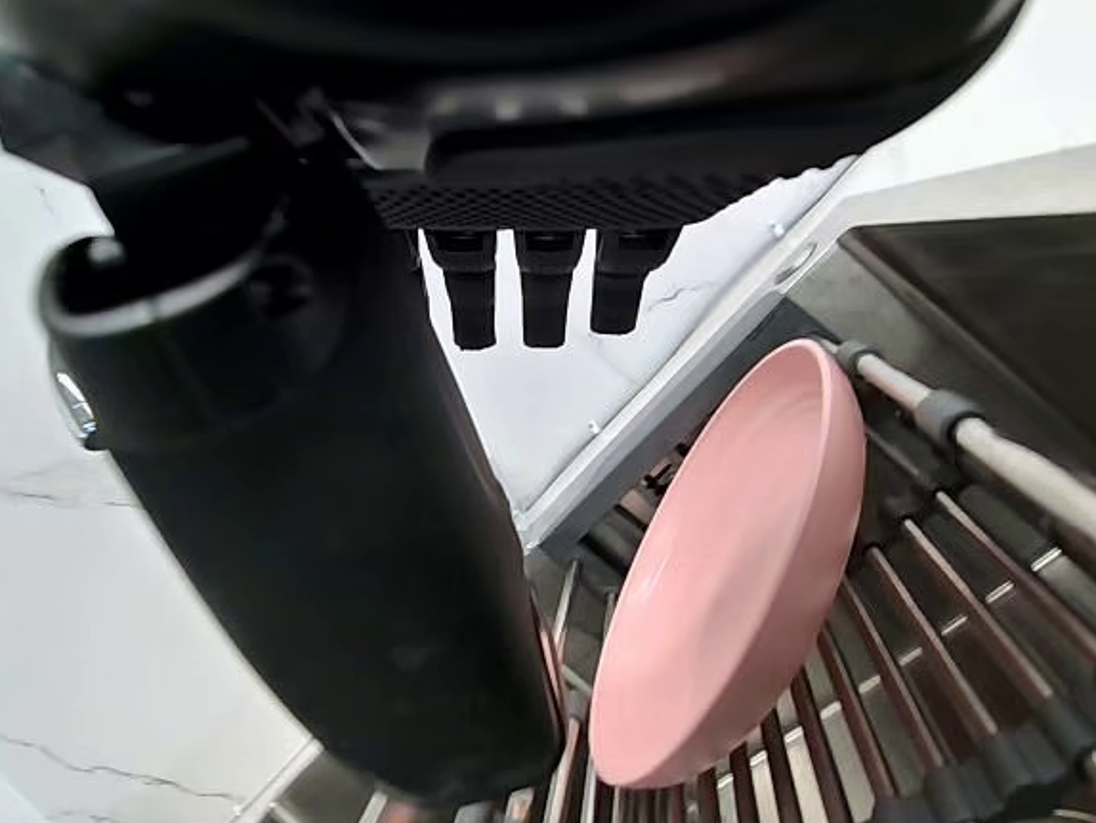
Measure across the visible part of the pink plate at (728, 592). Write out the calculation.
Real span ≈ 16.1 cm
Endpoints: (643, 788), (830, 359)
Apparent span = sqrt((830 - 643)^2 + (788 - 359)^2) = 468 px
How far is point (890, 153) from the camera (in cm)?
39.9
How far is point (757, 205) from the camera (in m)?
0.47
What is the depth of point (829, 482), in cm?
17.2
